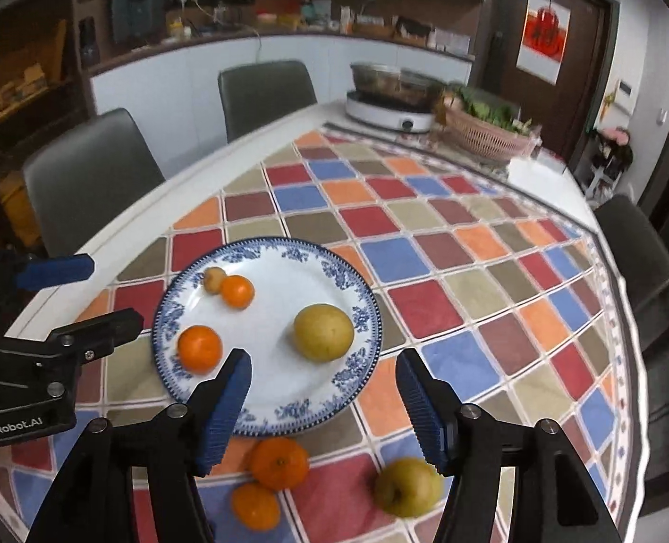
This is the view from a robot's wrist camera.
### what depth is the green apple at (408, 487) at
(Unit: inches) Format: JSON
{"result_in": 5.7}

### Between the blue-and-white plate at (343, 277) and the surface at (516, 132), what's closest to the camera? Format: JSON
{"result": "blue-and-white plate at (343, 277)"}

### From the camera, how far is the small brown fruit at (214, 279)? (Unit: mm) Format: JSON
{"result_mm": 269}

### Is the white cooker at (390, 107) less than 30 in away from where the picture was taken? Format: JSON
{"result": true}

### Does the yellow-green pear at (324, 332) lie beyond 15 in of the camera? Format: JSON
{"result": false}

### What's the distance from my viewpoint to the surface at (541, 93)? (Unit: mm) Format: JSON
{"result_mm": 1400}

